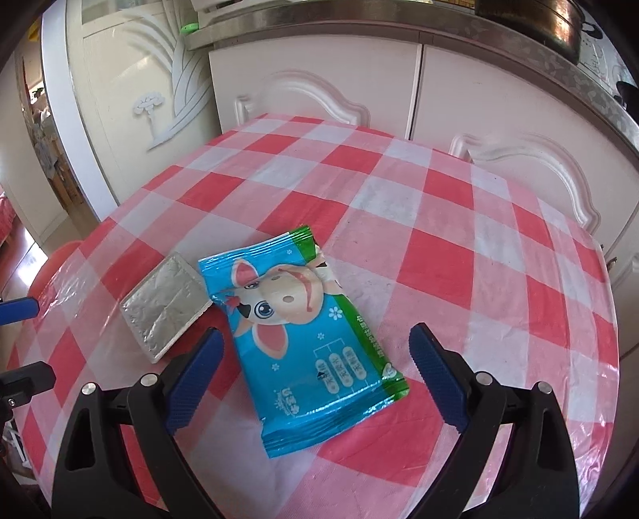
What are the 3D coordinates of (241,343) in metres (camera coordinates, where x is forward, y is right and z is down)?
(0.106, -0.035, 0.039)

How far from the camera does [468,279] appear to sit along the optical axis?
148 mm

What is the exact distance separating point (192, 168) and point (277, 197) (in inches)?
5.50

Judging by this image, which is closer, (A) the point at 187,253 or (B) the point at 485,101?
(A) the point at 187,253

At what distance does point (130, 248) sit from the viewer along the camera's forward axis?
178 millimetres

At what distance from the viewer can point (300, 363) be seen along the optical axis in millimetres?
104

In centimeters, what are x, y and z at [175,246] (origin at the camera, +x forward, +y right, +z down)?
(17.6, -11.5, -1.2)

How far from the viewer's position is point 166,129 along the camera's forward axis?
1.344 feet

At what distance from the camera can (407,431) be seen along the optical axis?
93mm

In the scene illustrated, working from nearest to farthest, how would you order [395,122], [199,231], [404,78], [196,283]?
[196,283] < [199,231] < [404,78] < [395,122]

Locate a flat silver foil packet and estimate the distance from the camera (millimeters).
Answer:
(165,306), 132 millimeters

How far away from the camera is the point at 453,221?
0.608 feet

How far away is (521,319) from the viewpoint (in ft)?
0.407

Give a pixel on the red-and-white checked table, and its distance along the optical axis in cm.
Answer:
(438,255), 16.3 cm

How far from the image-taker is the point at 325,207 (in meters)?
0.197

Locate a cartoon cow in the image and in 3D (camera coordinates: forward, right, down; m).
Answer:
[289, 293], at (0.124, -0.014, 0.017)

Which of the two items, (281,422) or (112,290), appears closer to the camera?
(281,422)

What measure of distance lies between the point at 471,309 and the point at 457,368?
8.0 centimetres

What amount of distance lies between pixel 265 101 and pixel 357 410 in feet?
1.485

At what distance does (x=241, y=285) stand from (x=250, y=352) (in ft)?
0.140
